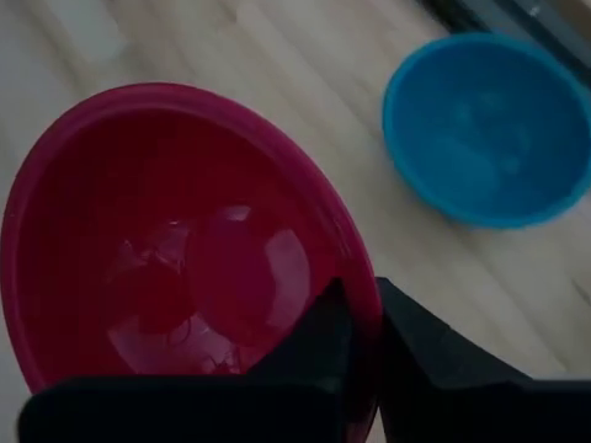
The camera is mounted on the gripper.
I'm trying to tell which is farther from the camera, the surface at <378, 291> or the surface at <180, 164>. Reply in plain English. Of the surface at <378, 291> and the surface at <180, 164>, the camera is farther from the surface at <180, 164>.
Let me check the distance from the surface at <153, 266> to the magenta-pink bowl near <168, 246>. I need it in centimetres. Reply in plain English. The direct distance between the surface at <153, 266> and the magenta-pink bowl near <168, 246> works out to 0.9 centimeters.
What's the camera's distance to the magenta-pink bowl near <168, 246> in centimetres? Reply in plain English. Measured from the camera, the magenta-pink bowl near <168, 246> is 14.1 centimeters away.
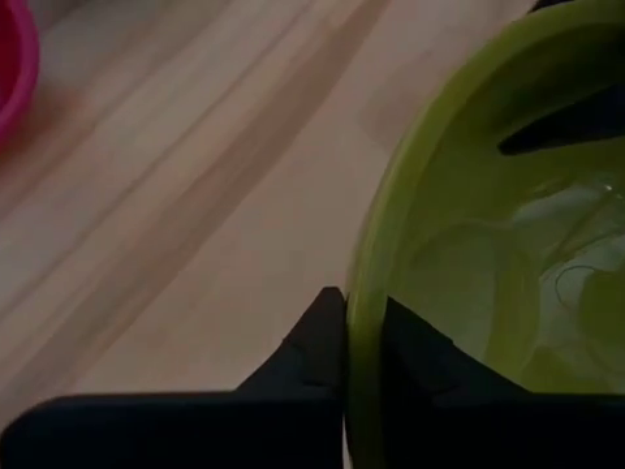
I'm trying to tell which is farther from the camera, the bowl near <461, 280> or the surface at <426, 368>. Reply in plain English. Of the bowl near <461, 280> and the surface at <426, 368>, the camera is farther from the bowl near <461, 280>.
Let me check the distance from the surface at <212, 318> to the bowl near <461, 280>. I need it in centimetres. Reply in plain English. The direct distance between the surface at <212, 318> and the bowl near <461, 280> works out to 15.1 centimeters.
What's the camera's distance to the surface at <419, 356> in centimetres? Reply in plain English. Measured from the camera, the surface at <419, 356> is 6.9 centimeters away.
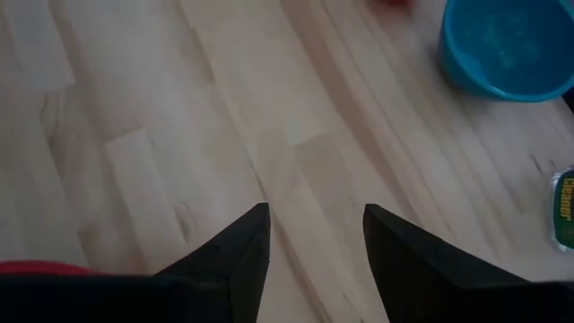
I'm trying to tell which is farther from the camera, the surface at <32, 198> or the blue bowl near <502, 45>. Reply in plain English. Of the surface at <32, 198> and the blue bowl near <502, 45>, the camera is farther from the blue bowl near <502, 45>.
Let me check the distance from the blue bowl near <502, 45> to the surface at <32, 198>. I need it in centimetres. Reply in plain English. The direct distance between the blue bowl near <502, 45> and the surface at <32, 198> works out to 55.7 centimeters.
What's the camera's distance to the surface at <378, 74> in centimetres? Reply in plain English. Measured from the camera, the surface at <378, 74> is 35.3 centimeters away.
